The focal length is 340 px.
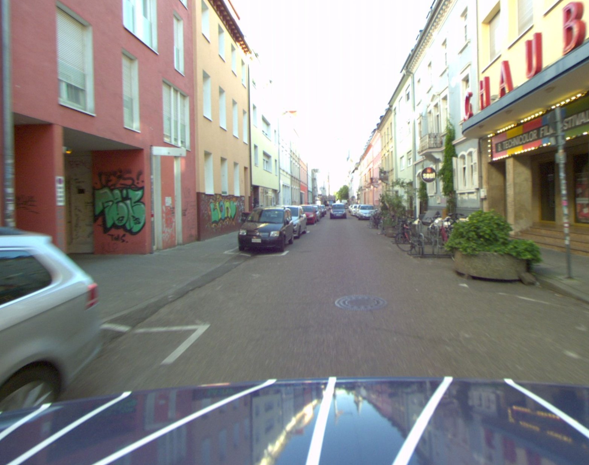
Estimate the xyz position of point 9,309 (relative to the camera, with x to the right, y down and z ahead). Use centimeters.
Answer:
(-180, 48, 248)

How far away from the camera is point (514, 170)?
35.7 feet

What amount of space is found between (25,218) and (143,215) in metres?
3.24

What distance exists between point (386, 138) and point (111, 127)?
38111 millimetres

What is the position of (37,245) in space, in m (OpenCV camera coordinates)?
(-5.00, 0.22, 7.47)

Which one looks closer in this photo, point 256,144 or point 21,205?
point 21,205

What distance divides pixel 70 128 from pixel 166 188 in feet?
13.6

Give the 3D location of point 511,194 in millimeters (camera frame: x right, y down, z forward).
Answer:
(7680, -1330, 11161)

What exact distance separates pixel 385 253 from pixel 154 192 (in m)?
7.72

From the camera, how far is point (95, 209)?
35.2 ft

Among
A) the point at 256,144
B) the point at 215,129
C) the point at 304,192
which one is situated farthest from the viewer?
the point at 304,192

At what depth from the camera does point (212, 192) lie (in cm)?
1564

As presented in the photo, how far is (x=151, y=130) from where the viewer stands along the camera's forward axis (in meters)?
10.9

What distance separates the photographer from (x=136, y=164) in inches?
431

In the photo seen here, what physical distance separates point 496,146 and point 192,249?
39.2 ft

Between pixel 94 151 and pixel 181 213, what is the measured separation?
366 centimetres

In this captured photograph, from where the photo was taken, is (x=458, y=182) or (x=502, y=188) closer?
(x=502, y=188)

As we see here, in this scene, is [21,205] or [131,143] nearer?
[21,205]

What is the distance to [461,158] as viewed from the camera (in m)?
16.0

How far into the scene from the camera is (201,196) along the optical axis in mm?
14330

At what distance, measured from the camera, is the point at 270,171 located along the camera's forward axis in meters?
29.4

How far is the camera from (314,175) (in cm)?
7757

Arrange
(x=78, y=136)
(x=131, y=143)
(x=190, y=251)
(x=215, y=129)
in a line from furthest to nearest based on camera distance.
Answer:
(x=215, y=129) → (x=190, y=251) → (x=131, y=143) → (x=78, y=136)
